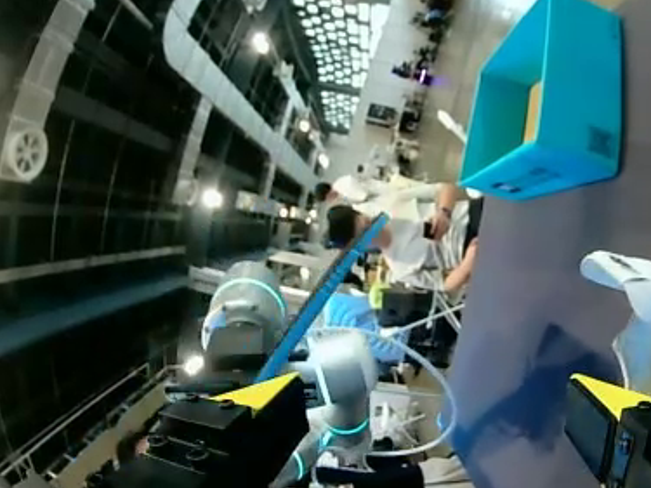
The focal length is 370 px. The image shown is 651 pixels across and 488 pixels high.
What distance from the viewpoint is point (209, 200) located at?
770.8cm

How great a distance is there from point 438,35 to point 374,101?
2.002 m

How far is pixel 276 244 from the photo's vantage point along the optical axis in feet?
27.545

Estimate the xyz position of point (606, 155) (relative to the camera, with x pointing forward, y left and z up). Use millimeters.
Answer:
(372, -367, 126)

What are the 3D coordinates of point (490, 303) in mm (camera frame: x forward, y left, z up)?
(777, -377, -140)

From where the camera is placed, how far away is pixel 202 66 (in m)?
6.025

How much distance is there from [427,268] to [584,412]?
167.0cm

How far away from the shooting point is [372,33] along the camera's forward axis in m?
7.082

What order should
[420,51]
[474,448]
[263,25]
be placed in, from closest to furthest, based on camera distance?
[474,448]
[420,51]
[263,25]

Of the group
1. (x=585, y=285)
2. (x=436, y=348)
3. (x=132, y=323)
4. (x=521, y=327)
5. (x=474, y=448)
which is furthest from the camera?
(x=132, y=323)

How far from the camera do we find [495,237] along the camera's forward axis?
82.3 cm

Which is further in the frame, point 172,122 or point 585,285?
point 172,122

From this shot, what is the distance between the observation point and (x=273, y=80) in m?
8.132

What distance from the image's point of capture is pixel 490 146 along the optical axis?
742mm

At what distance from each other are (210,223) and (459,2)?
7.007 metres

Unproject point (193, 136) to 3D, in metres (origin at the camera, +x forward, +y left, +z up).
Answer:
(6.727, 2.720, 2.046)

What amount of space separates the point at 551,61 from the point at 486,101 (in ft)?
1.243

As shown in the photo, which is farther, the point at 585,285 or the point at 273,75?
the point at 273,75

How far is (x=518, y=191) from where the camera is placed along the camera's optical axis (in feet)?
2.052

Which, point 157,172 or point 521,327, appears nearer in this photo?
point 521,327

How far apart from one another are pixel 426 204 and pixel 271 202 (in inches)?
270.17

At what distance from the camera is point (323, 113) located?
27.689 feet

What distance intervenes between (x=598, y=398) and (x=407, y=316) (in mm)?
2731
